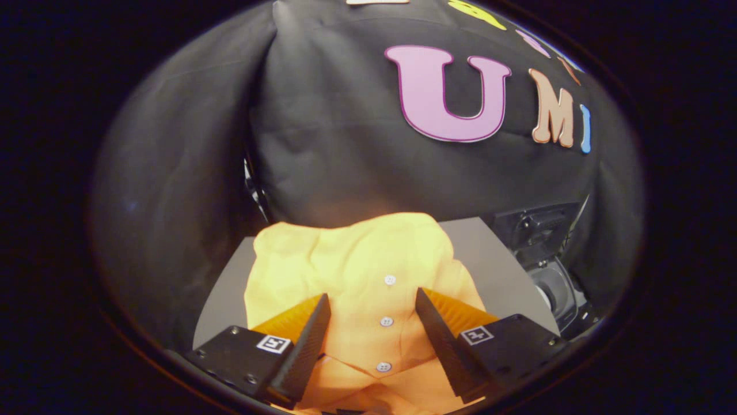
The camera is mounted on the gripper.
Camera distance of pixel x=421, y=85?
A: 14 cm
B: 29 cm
B
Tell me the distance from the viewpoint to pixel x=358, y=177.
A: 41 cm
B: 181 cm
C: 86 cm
A
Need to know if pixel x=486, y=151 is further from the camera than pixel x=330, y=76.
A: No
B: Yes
B
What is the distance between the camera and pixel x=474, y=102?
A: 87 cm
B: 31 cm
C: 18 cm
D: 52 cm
B
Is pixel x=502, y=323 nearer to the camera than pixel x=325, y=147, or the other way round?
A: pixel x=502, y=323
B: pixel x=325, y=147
A
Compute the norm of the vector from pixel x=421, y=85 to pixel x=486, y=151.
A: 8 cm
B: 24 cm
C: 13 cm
B
